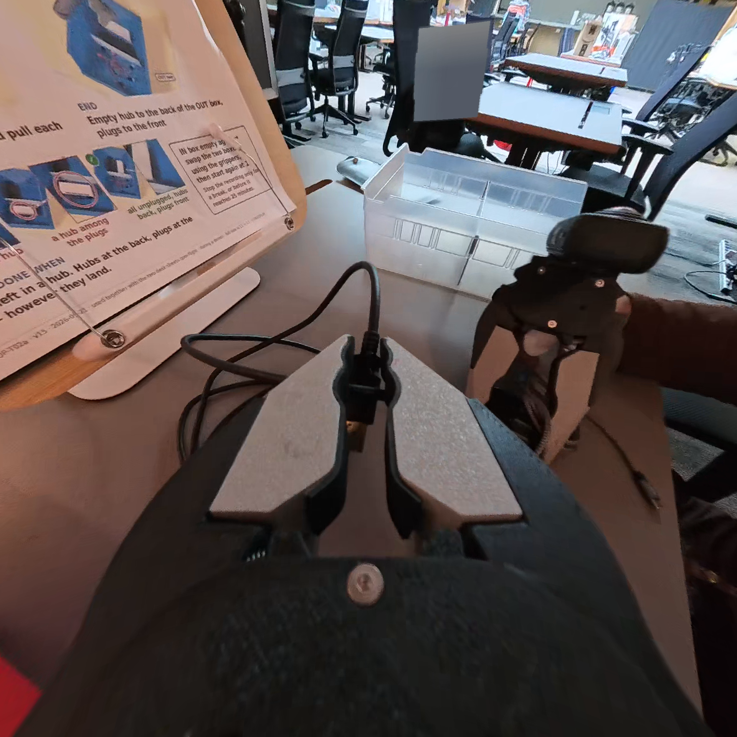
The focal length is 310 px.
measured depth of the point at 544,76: 2.036 meters
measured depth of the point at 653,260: 0.151 meters
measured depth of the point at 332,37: 2.756 meters
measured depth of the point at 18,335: 0.166 meters
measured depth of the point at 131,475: 0.228 meters
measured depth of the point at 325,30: 3.294 meters
